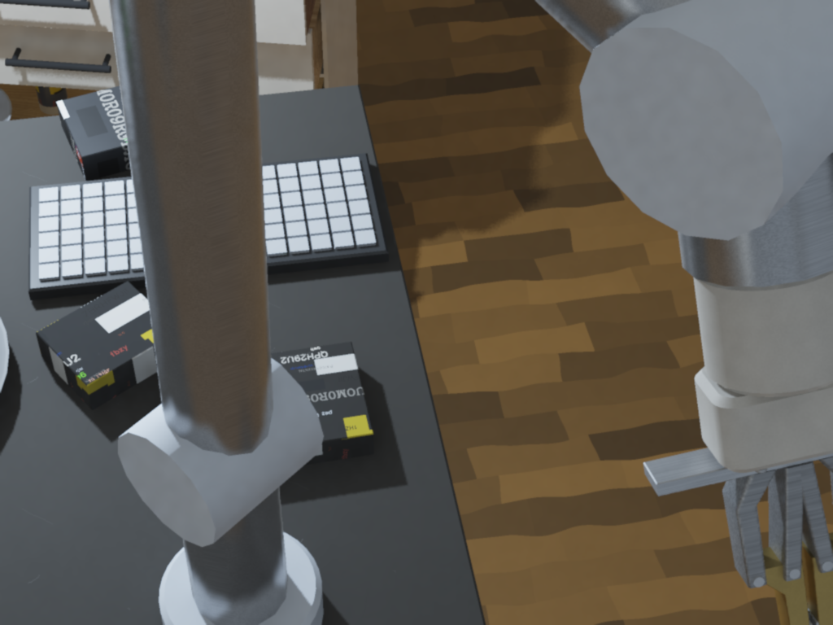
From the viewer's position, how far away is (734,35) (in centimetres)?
51.4

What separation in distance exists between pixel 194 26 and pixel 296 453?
34.1 cm

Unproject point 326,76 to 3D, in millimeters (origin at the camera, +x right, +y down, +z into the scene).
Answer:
(-133, -349, 2303)

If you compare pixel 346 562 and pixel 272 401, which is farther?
pixel 346 562

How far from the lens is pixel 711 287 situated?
1.907ft

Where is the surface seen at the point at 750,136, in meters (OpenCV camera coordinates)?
(0.111, -0.059, 0.520)

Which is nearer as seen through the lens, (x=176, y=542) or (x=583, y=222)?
(x=176, y=542)

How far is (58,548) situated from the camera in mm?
1130

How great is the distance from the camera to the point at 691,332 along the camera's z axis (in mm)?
2528

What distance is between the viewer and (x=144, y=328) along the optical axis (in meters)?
1.24

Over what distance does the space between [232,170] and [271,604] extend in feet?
1.30

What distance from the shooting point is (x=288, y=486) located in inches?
46.03

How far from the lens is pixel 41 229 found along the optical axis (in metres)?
1.33

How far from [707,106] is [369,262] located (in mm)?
814

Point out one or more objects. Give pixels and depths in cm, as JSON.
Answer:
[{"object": "box", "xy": [96, 132], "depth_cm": 140.0}]

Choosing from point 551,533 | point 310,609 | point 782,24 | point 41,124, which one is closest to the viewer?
point 782,24

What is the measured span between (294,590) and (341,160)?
464mm

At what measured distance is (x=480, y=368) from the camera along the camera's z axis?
2471 millimetres
